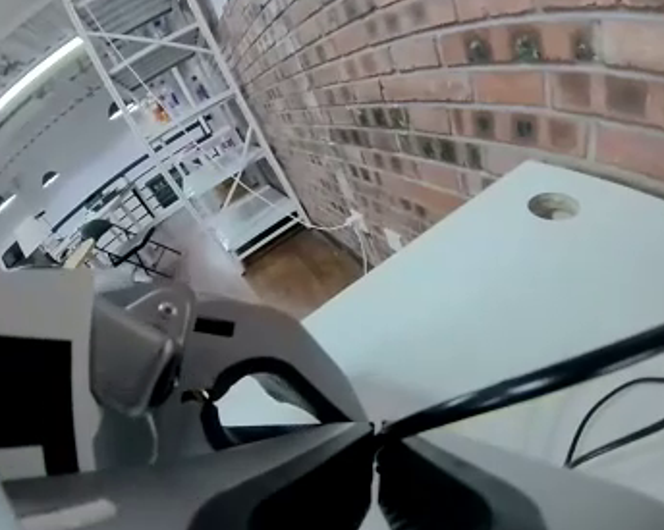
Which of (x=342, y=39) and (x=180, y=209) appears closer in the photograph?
(x=342, y=39)

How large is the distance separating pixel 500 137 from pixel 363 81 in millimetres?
359

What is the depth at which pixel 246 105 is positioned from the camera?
1.575 m

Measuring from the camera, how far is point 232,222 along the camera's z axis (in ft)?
7.688

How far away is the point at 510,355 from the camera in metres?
0.178

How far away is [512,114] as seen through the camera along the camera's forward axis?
335 millimetres

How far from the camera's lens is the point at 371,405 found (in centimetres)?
19.8

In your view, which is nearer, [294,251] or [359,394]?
[359,394]

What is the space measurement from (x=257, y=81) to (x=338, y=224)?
0.791 m

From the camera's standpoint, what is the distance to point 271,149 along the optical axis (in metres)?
1.797

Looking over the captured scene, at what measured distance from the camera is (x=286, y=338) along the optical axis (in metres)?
0.130

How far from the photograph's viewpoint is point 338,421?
13.8cm

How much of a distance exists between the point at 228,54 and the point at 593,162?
178.6 cm

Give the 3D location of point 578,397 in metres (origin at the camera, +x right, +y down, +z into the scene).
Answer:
(0.153, 0.085, 0.134)

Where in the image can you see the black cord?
[616, 351]

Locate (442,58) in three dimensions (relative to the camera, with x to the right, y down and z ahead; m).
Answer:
(0.161, -0.326, 0.381)

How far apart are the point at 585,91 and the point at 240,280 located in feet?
6.712

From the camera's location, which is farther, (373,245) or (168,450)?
(373,245)
